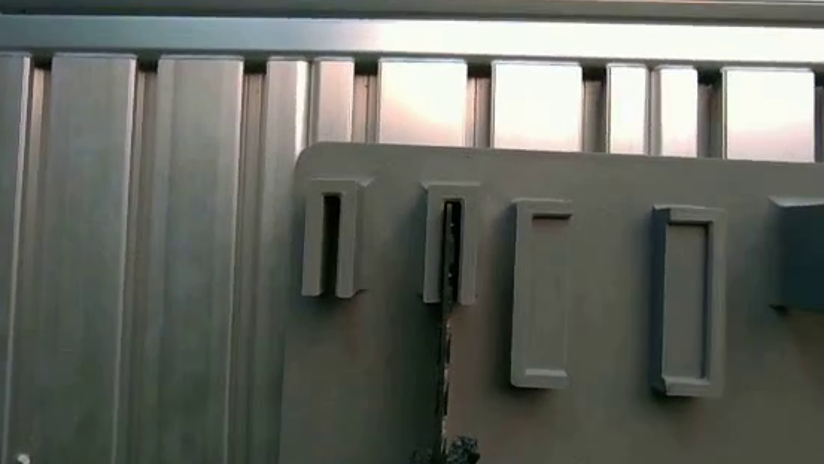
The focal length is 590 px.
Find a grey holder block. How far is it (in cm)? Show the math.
Pixel: (689, 234)
Edges: (689, 206), (689, 396)
Size in the image = 396 - 206 = 190 px
Real size ≈ 5.6 cm
Depth = focal length · real size / size in the image = 590 · 5.6 / 190 = 17.4 cm
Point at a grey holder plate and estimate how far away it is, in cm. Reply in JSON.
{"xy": [639, 391], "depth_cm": 17.8}
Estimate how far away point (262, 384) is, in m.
0.200
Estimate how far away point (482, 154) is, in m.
0.191
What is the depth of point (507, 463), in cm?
18.0
